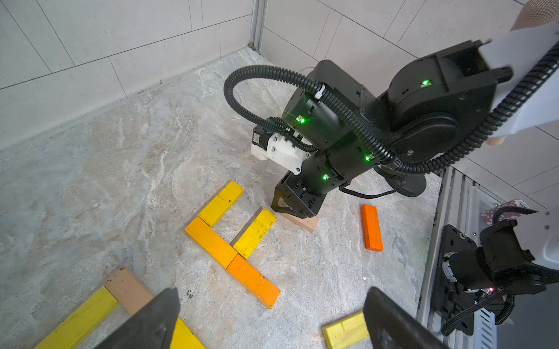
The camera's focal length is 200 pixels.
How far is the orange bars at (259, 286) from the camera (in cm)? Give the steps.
Real size ≈ 8.7 cm
Edge pixels: (231, 261), (276, 300)
Size in pixels = √((276 - 231)² + (300 - 261)²) = 60 px
Depth = focal length × real size / size in pixels = 200 × 8.7 / 60 = 29.0 cm
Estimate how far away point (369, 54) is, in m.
0.54
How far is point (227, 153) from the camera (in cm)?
41.8
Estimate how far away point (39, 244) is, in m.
0.27
